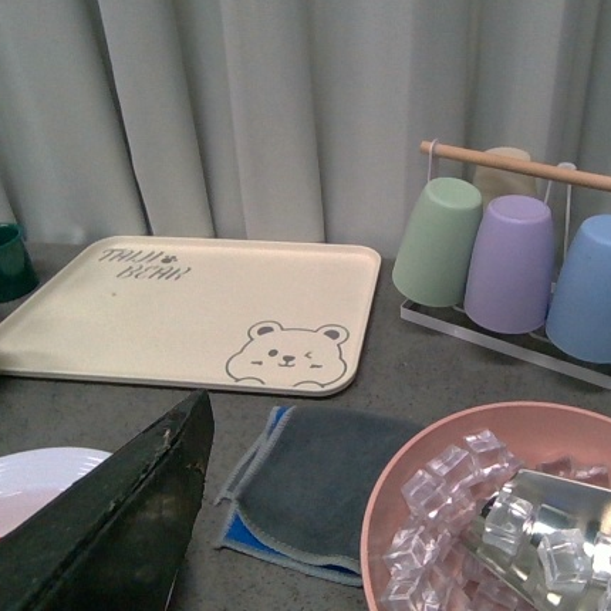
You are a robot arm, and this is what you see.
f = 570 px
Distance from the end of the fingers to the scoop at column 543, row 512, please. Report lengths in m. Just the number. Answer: 0.251
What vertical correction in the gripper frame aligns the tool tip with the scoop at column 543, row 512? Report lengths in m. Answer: down: 0.200
